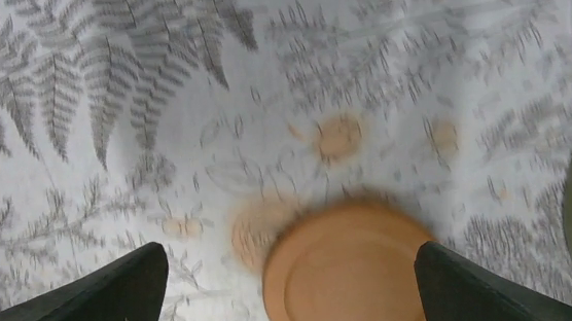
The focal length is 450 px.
(1) how far do I still have to push forward to be even with the smooth round wooden coaster located at 338,278
A. 3.9 centimetres
B. 2.4 centimetres
Solution: B
(2) What is the lateral distance, with direction, from the gripper tips to the smooth round wooden coaster located at 338,278?
A. right by 2.2 centimetres
B. left by 2.2 centimetres
Solution: A
